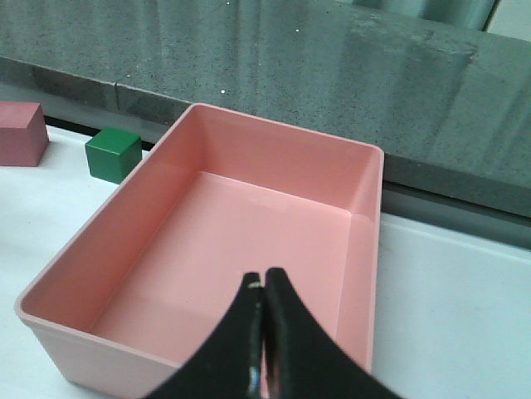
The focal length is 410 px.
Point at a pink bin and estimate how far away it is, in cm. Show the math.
Pixel: (107, 250)
Edges: (64, 246), (377, 262)
Size in the image = sqrt((377 - 64)^2 + (262 - 246)^2) = 313 px
True size ≈ 25.4 cm
Distance = focal length * true size / size in the image = 410 * 25.4 / 313 = 33.3 cm
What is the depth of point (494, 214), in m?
0.519
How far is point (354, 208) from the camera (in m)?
0.519
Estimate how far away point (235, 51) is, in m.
0.670
